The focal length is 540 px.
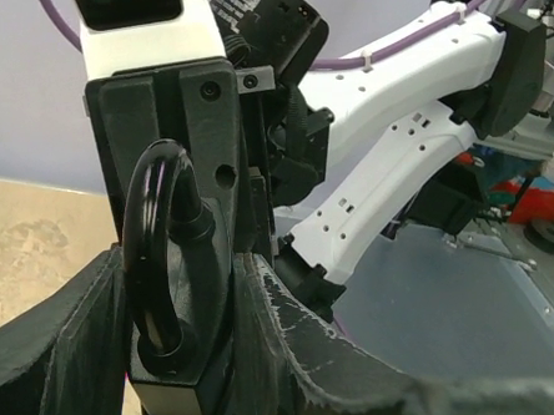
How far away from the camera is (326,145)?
371 mm

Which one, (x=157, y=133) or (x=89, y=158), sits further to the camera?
(x=89, y=158)

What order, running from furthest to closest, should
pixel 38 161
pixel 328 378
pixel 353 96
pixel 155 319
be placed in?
pixel 38 161 > pixel 353 96 > pixel 155 319 > pixel 328 378

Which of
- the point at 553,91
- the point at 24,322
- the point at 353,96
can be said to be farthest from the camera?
the point at 553,91

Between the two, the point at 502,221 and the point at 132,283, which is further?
the point at 502,221

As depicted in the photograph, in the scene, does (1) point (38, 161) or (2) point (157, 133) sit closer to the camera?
(2) point (157, 133)

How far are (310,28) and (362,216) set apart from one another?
26.6cm

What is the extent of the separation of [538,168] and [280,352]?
193.0cm

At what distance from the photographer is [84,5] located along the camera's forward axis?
20.2 centimetres

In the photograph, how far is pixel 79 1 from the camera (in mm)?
200

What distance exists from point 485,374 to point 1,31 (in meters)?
0.76

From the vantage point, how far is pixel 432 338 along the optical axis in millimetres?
758

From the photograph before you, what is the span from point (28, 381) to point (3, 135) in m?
0.75

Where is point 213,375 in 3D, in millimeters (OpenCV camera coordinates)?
(-15, 38, 124)

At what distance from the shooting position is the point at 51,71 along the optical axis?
67.2cm

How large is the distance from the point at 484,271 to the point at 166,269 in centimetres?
90.9

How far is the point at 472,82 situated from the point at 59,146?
1.811ft

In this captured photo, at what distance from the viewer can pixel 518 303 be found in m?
0.90

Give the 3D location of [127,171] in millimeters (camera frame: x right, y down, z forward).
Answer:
(-58, -14, 203)

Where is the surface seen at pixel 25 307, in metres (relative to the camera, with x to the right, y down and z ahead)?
(-0.274, 0.109, 0.562)

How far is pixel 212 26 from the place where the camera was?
0.22 m

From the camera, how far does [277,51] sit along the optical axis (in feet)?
0.94

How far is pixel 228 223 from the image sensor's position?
0.20 m
